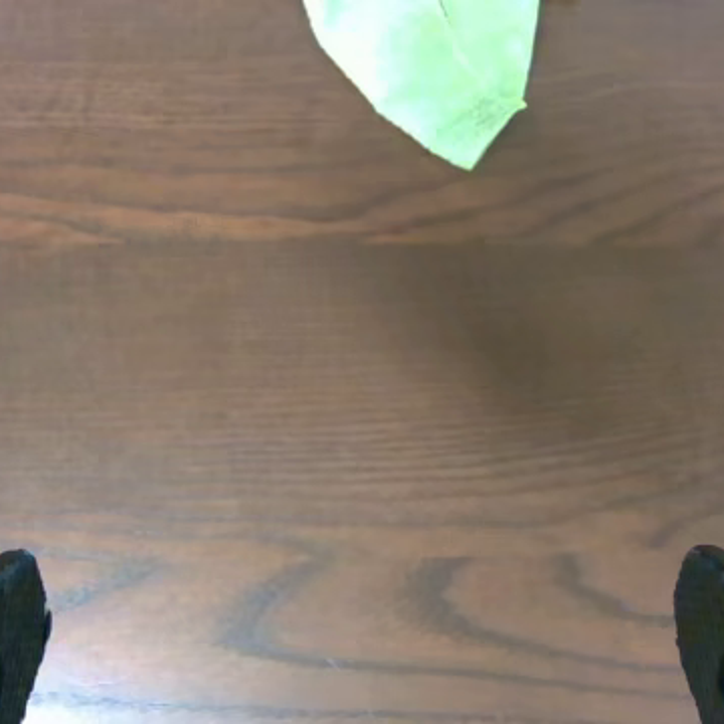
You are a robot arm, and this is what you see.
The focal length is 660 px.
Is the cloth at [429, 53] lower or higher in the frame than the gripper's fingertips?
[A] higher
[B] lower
A
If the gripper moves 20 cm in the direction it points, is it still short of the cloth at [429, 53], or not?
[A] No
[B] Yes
B
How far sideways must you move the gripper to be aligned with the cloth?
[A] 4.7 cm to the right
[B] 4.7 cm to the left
A
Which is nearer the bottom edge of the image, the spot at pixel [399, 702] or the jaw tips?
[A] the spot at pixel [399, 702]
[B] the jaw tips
A
